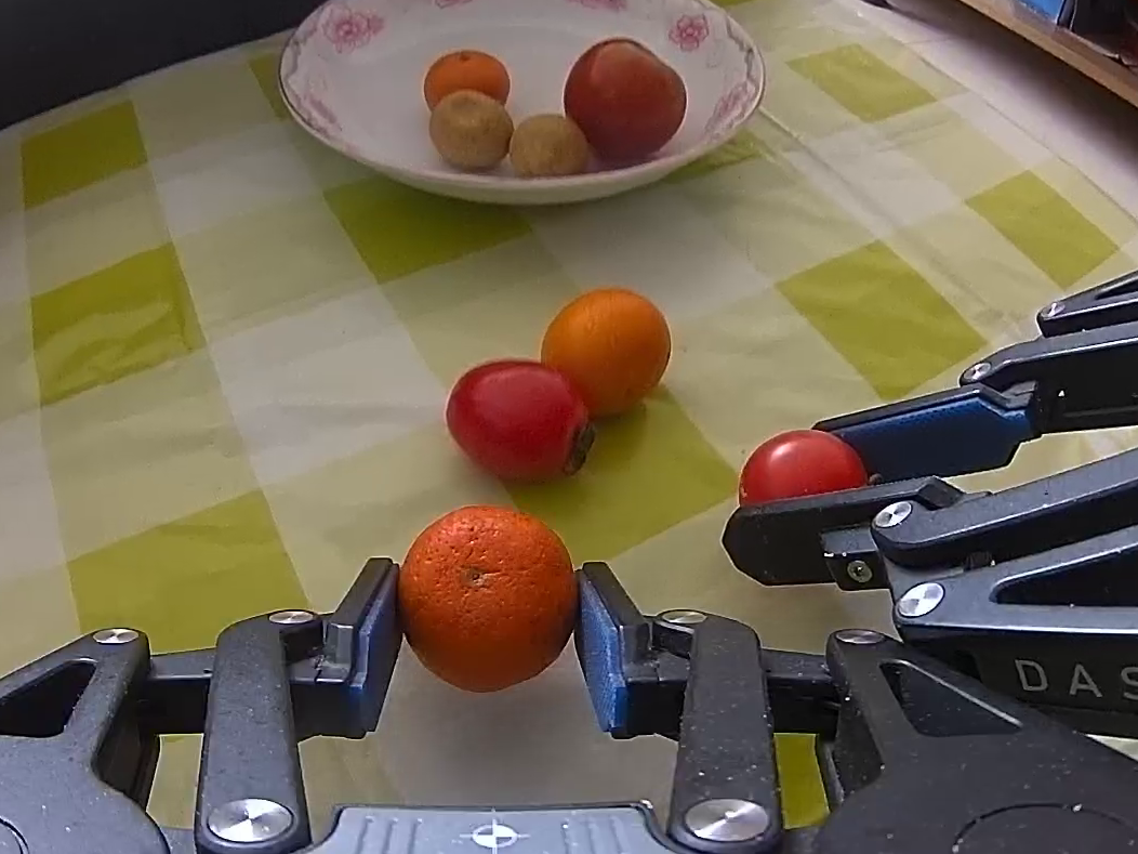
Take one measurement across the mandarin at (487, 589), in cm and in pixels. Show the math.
True size ≈ 3.4 cm
Endpoints: (487, 504), (487, 692)
Size in the image = 692 - 504 = 188 px
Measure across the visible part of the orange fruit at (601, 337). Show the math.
True size ≈ 3.2 cm
Endpoints: (570, 302), (652, 393)
Size in the image = √((652 - 570)² + (393 - 302)²) = 122 px
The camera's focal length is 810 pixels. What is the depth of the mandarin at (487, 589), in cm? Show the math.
Depth = focal length × true size / size in the image = 810 × 3.4 / 188 = 14.6 cm
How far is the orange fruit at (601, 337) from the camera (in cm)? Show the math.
Depth = focal length × true size / size in the image = 810 × 3.2 / 122 = 21.2 cm
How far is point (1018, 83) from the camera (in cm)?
102.6
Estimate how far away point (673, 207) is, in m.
0.27
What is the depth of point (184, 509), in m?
0.20
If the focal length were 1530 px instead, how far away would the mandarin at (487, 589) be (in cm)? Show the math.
Depth = focal length × true size / size in the image = 1530 × 3.4 / 188 = 27.7 cm
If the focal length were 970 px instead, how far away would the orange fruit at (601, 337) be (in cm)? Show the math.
Depth = focal length × true size / size in the image = 970 × 3.2 / 122 = 25.4 cm
